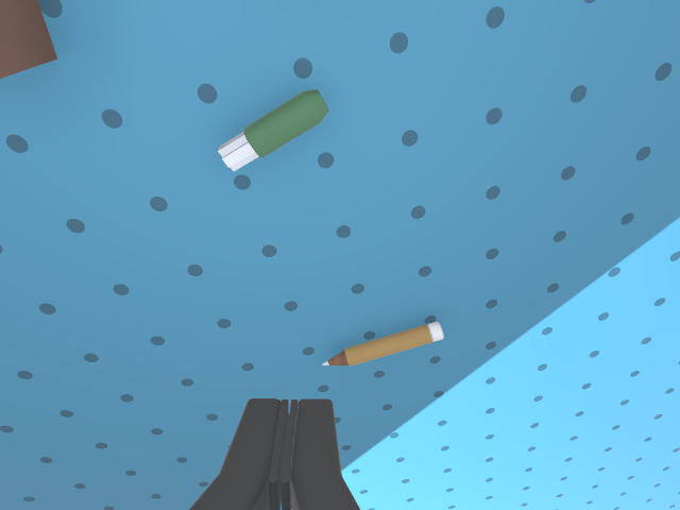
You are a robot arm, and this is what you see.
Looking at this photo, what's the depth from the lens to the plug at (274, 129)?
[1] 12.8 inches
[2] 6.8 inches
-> 2
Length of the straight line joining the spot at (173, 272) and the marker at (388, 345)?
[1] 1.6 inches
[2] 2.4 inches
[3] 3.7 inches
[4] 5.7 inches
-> 4
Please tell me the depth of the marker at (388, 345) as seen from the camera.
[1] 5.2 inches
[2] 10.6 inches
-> 2
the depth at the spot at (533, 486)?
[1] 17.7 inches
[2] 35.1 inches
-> 1
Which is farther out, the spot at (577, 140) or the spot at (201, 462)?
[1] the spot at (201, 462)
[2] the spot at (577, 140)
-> 1
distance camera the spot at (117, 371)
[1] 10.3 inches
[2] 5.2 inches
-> 1
